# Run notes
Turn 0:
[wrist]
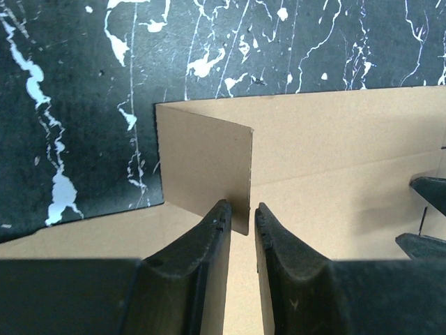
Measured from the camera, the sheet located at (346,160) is 22.3 cm away.
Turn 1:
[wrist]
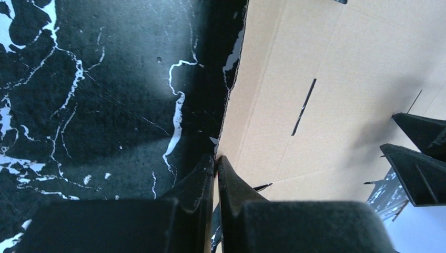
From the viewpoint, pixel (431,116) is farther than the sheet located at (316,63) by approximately 21.7 cm.
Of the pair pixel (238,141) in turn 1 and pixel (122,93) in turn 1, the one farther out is pixel (238,141) in turn 1.
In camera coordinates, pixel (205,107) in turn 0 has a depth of 16.9 cm.
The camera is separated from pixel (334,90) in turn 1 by 22.5 cm.
